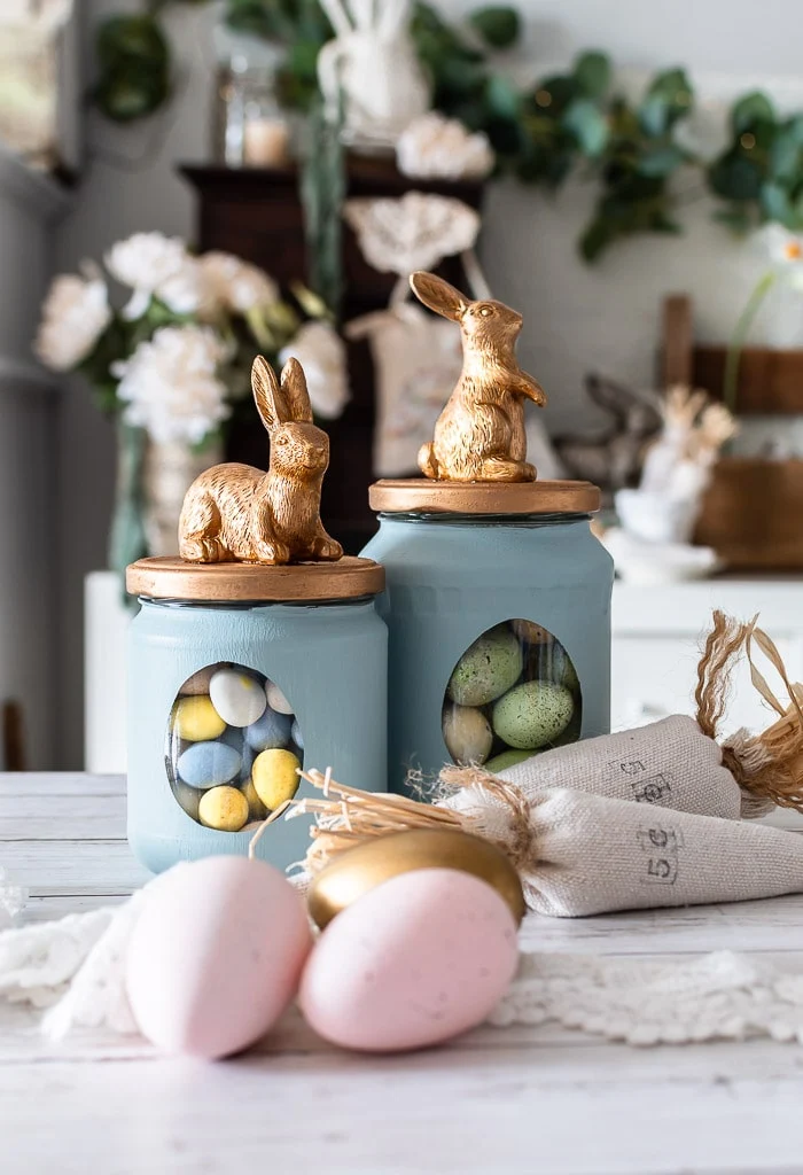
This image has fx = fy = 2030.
Can you estimate how long the gold painted egg at [408, 860] is? No need to be exact.
Answer:
around 6 cm
What depth does the camera see the gold painted egg at [408, 860] at? No need to be exact.
Answer:
around 58 cm
Sanity check: how long is the copper jar lid at [255, 581] really? No need to be exact.
Answer:
around 9 cm
Quick check: the pink speckled egg at [410, 963] wider than 6 cm?
Answer:
no
distance from camera to the pink speckled egg at [410, 963]? No need to be exact.
Answer:
around 56 cm
